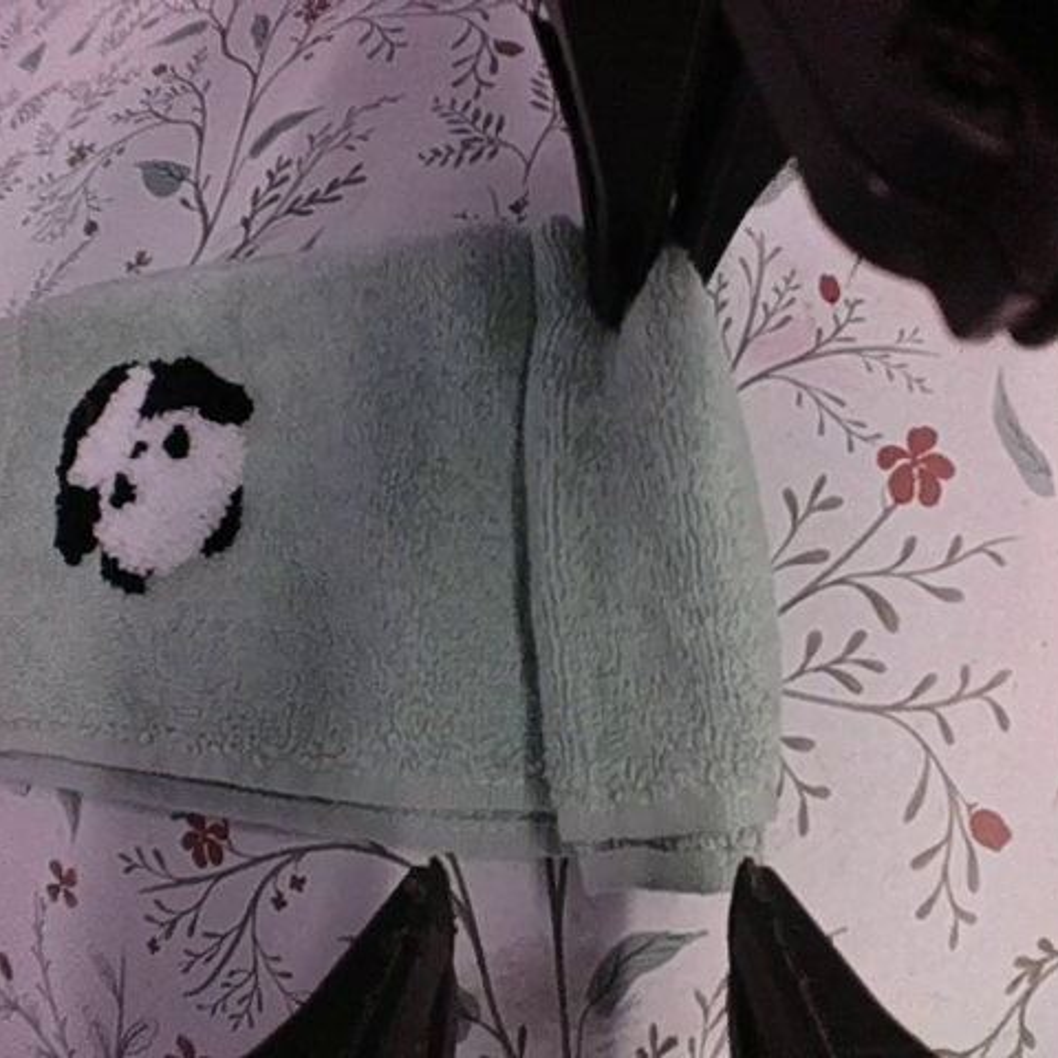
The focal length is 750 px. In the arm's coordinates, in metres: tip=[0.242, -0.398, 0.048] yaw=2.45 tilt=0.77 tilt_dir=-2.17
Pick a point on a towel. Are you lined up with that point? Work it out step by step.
Towel: at (366, 545)
Spot straight below the gripper: (606, 871)
Error right in the picture ≈ -0.048 m
Error up in the picture ≈ 0.061 m
Picture right, in the arm's axes = (cos(yaw), sin(yaw)) = (cos(2.45), sin(2.45)) = (-0.770, 0.638)
Picture up, in the arm's axes = (-sin(yaw), cos(yaw)) = (-0.638, -0.770)
Move = error right * picture right + error up * picture up = -0.048 * (-0.770, 0.638) + 0.061 * (-0.638, -0.770) = (-0.002, -0.078) m
Target = tip + move = (0.242, -0.398) + (-0.002, -0.078) = (0.240, -0.476) m
Length of the move = sqrt((-0.002)^2 + (-0.078)^2) = 0.078 m
Lined up (within 0.02 m)? 0.078 >= 0.02, so no
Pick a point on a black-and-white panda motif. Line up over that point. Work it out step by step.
Black-and-white panda motif: at (157, 446)
Spot straight below the gripper: (606, 871)
Error right in the picture ≈ -0.103 m
Error up in the picture ≈ 0.084 m
Picture right, in the arm's axes = (cos(yaw), sin(yaw)) = (cos(2.45), sin(2.45)) = (-0.770, 0.638)
Picture up, in the arm's axes = (-sin(yaw), cos(yaw)) = (-0.638, -0.770)
Move = error right * picture right + error up * picture up = -0.103 * (-0.770, 0.638) + 0.084 * (-0.638, -0.770) = (0.026, -0.130) m
Target = tip + move = (0.242, -0.398) + (0.026, -0.130) = (0.268, -0.528) m
Length of the move = sqrt(0.026^2 + (-0.130)^2) = 0.133 m
Already lined up (within 0.02 m)? 0.133 >= 0.02, so no
